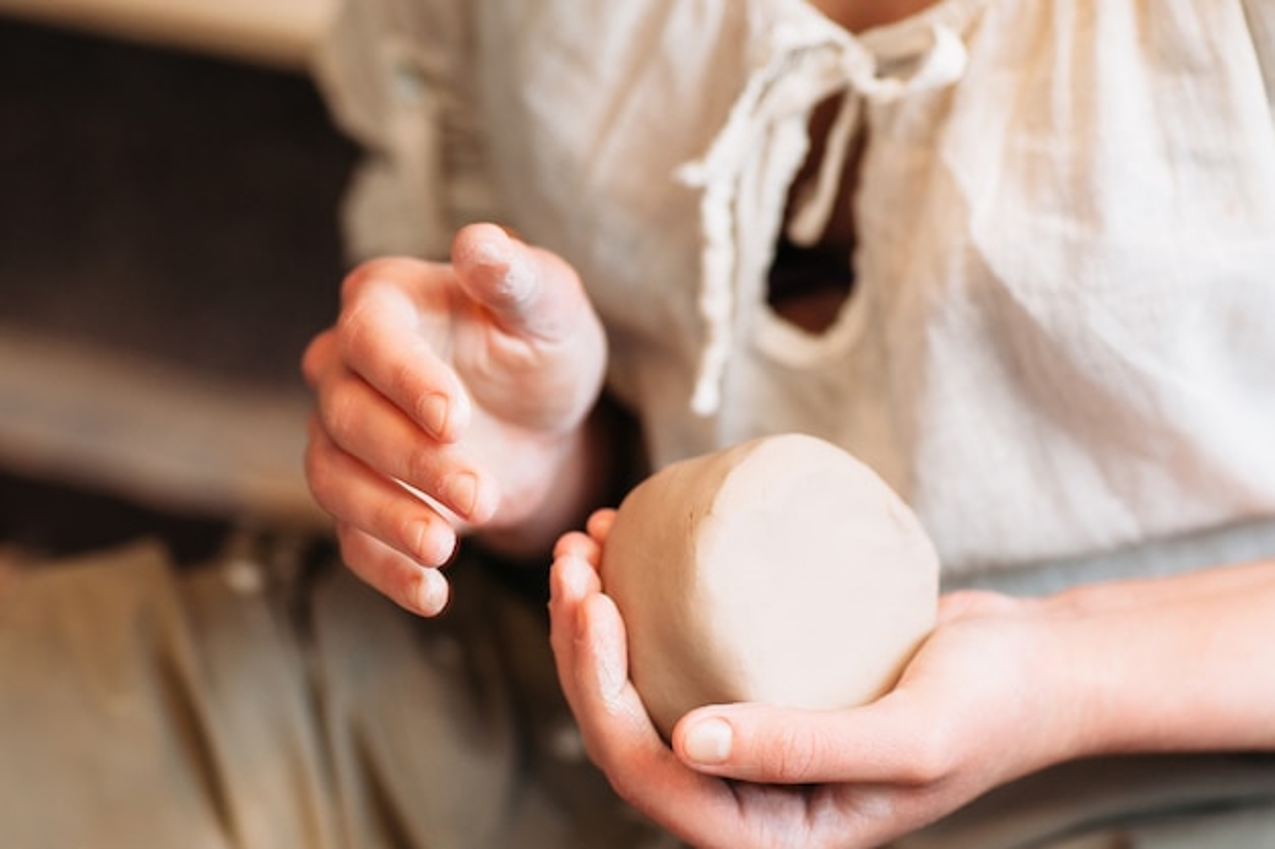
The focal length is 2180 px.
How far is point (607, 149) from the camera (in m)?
0.717
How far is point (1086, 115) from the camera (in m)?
0.632
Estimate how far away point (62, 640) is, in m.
0.732
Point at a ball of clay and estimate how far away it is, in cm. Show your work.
Pixel: (768, 581)
Edges: (605, 589), (935, 569)
Apparent size = √((935 − 605)² + (589 − 569)²) = 331 px
Actual size ≈ 9.0 cm
Depth = focal length × actual size ÷ apparent size = 2180 × 9.0 ÷ 331 = 59.3 cm
